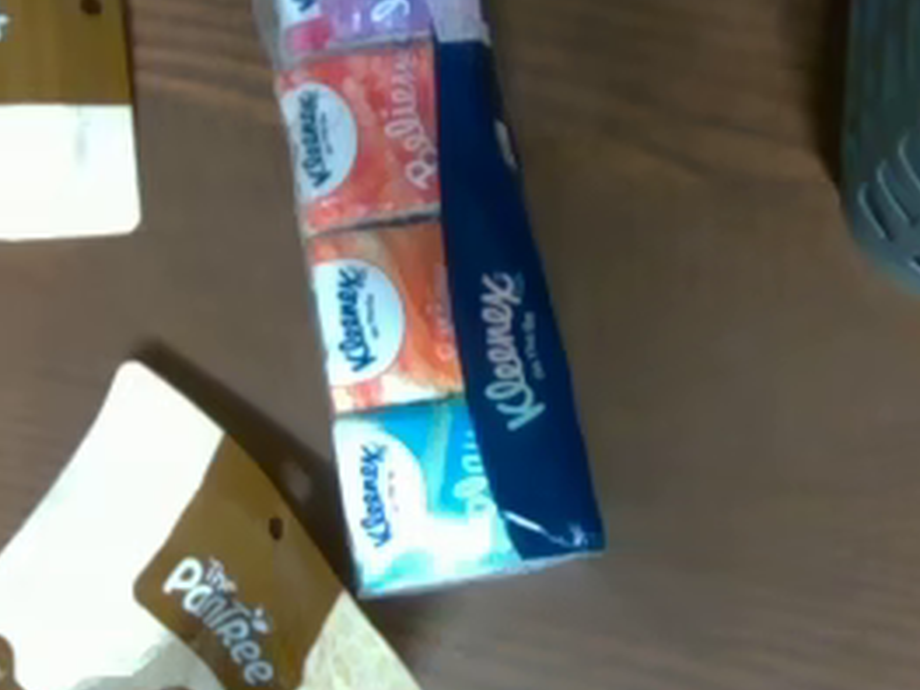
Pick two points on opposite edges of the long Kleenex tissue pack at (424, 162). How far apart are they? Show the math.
Physical size ≈ 6.4 cm
Edge pixels: (300, 188), (509, 146)
Apparent size = √((509 - 300)² + (188 - 146)²) = 213 px
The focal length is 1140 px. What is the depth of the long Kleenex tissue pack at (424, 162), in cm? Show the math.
Distance from the camera = focal length · physical size / apparent size = 1140 · 6.4 / 213 = 34.3 cm
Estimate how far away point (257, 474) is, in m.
0.36
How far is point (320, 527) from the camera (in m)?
0.38
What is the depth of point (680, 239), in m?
0.39
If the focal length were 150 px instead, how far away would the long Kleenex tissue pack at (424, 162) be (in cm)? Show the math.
Distance from the camera = focal length · physical size / apparent size = 150 · 6.4 / 213 = 4.5 cm
